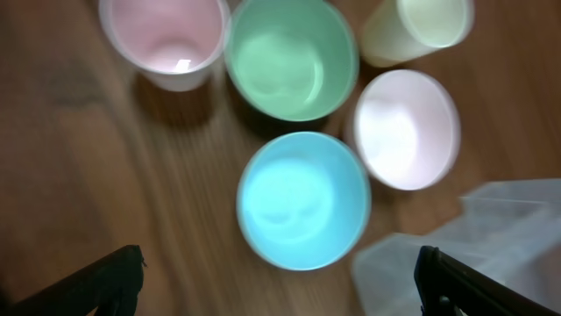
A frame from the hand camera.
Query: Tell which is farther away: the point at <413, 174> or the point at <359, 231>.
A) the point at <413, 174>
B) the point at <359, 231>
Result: A)
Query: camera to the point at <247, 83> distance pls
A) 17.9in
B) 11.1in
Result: B)
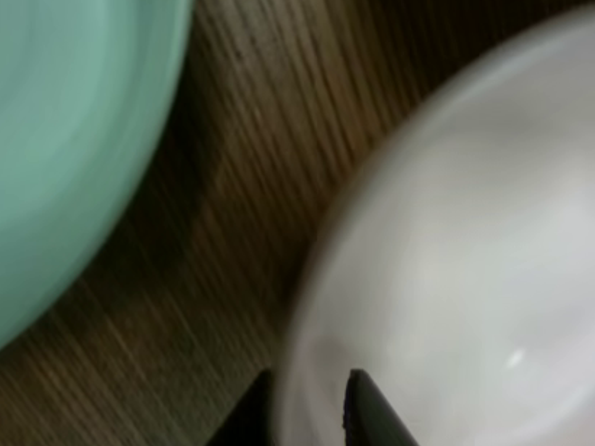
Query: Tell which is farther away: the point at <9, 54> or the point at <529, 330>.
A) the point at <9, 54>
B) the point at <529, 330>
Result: B)
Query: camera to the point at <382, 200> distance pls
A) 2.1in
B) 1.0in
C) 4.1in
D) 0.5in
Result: C)
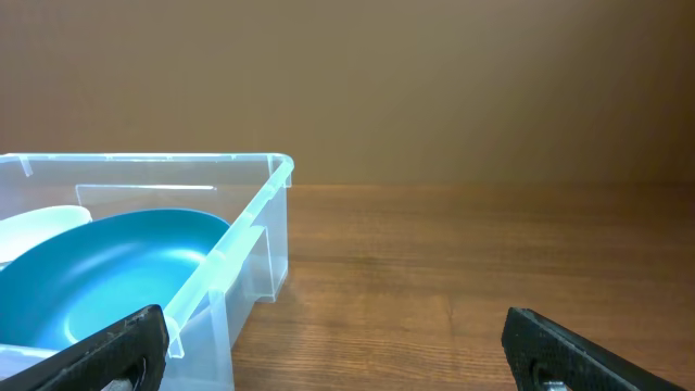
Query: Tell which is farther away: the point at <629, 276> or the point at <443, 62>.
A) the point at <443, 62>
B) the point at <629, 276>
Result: A)
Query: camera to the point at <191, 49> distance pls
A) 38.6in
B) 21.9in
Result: B)
